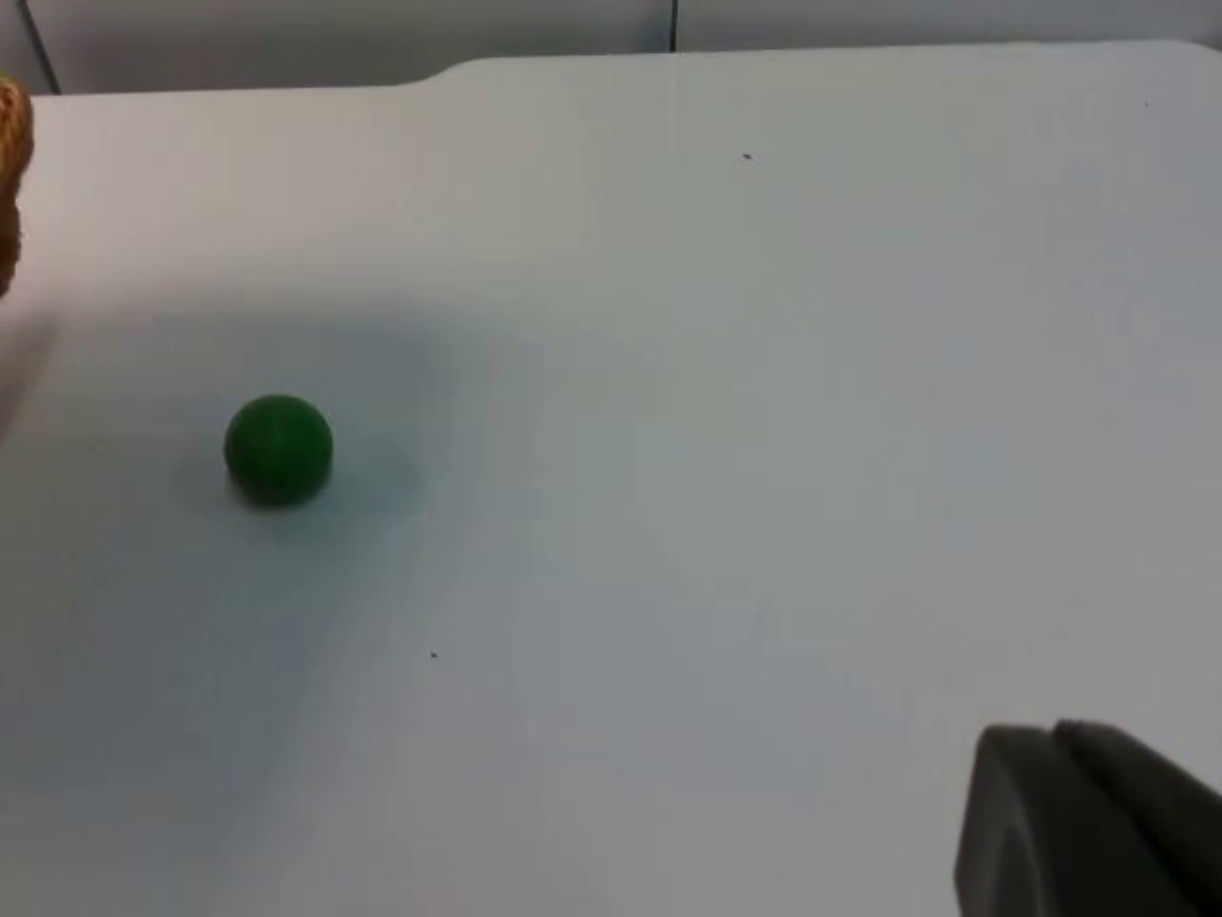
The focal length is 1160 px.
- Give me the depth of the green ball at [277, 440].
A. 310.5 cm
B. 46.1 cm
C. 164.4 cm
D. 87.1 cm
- B
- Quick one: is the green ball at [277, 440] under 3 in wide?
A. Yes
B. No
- A
